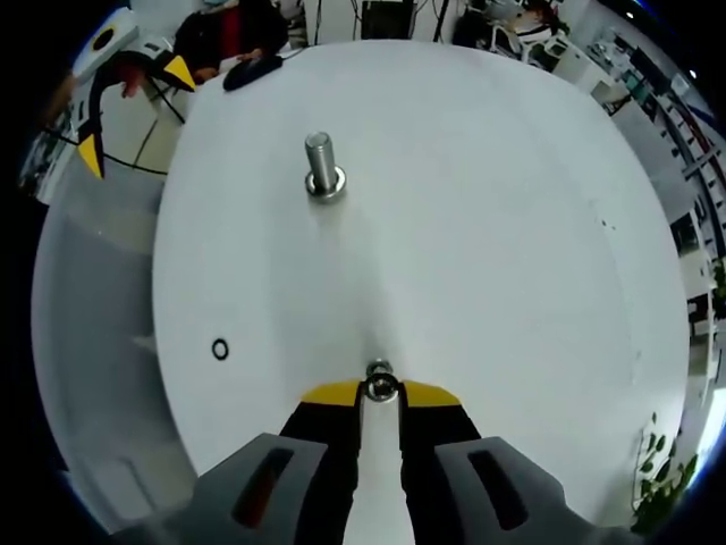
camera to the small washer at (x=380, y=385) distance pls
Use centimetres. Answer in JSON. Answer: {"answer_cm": 11.9}
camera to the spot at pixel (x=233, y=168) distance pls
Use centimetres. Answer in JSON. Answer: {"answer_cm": 21.3}
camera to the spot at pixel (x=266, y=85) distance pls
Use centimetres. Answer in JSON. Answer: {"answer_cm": 25.4}
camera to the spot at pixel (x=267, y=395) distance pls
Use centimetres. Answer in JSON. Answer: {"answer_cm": 16.4}
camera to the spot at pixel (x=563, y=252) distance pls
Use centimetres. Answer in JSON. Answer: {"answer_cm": 20.6}
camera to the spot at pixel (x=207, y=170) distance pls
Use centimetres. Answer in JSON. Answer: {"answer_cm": 21.3}
